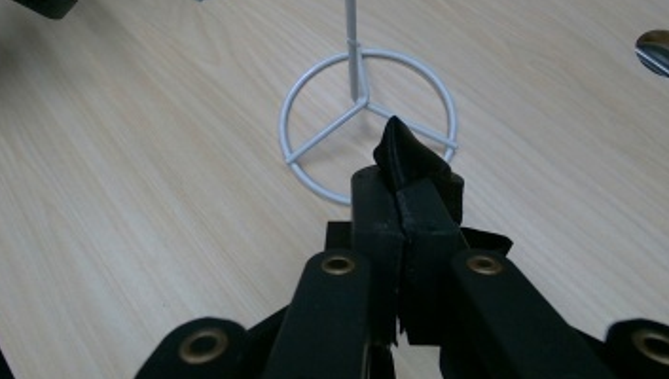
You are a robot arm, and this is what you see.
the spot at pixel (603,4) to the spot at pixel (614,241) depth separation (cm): 7.1
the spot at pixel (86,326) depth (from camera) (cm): 28.2
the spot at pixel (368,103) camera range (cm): 29.5
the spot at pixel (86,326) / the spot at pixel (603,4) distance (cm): 47.9
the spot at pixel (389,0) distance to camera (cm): 36.3
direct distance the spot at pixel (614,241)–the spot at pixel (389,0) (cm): 26.6
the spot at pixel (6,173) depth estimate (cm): 33.0
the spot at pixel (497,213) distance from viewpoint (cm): 28.7
